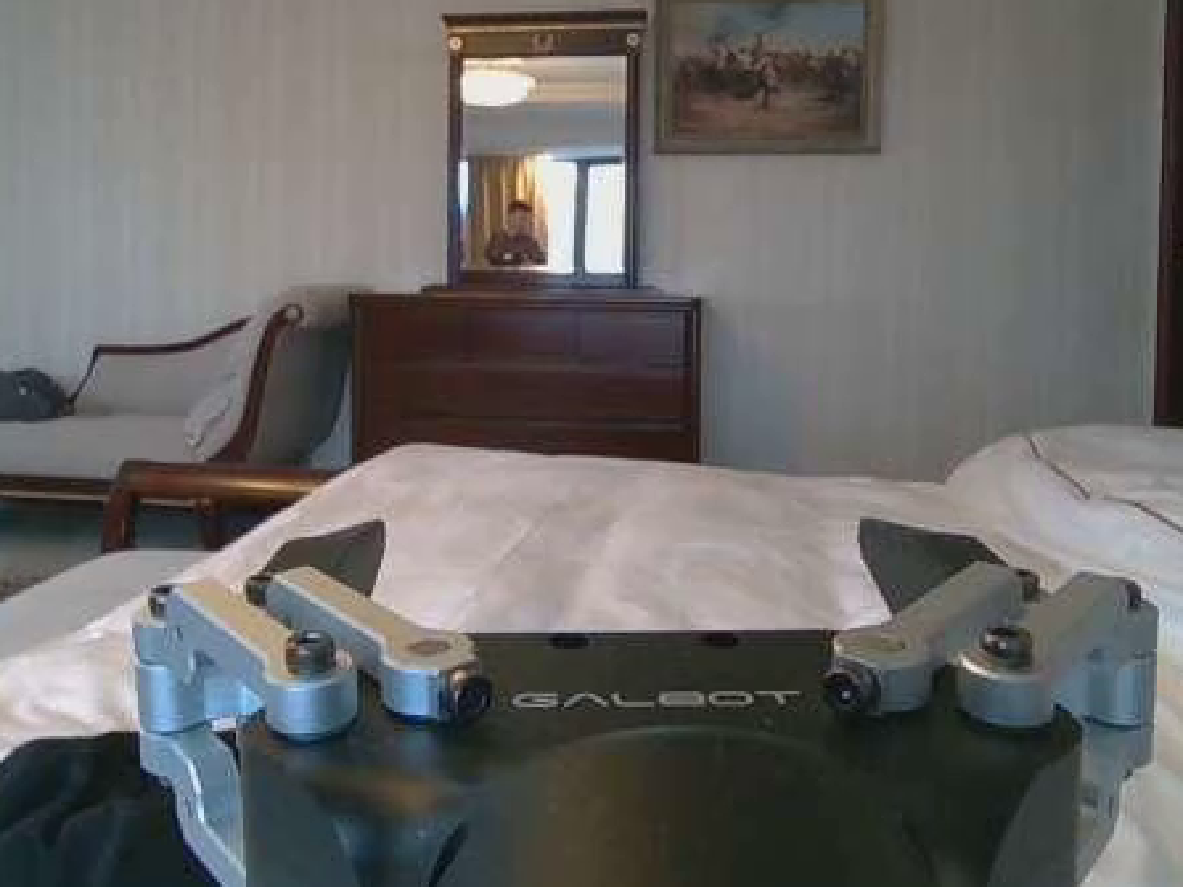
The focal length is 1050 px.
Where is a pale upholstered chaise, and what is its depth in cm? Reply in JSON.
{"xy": [250, 393], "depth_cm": 307.2}
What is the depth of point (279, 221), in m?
3.738
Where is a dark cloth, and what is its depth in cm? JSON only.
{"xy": [1, 395], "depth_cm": 358.0}
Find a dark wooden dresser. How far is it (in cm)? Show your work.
Pixel: (572, 369)
Edges: (355, 375), (700, 375)
Span in the image = 700 - 355 = 345 px
Physical span: about 107.2 cm
Distance from the camera = focal length * physical span / span in the image = 1050 * 107.2 / 345 = 326.3 cm
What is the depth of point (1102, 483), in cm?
129.1
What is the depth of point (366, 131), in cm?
368.9
